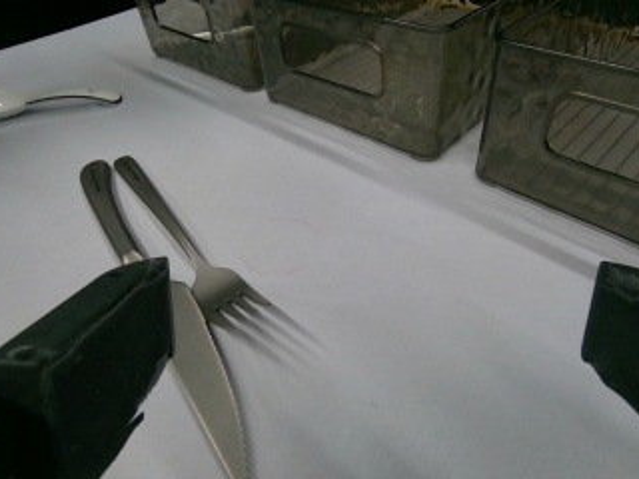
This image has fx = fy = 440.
Question: Could you estimate how far the surface at (x=182, y=430) is from the camera, in inches?
Answer: Approximately 6.2 inches

Question: the surface at (x=282, y=42) further than 20 inches from cam
Return a boolean.
Answer: False

Question: At what distance from the camera does the surface at (x=78, y=204) appear, in inches?
Answer: Approximately 10.4 inches

Question: Depth estimate for the surface at (x=368, y=170), please. (Unit: inches)
Answer: Approximately 10.1 inches

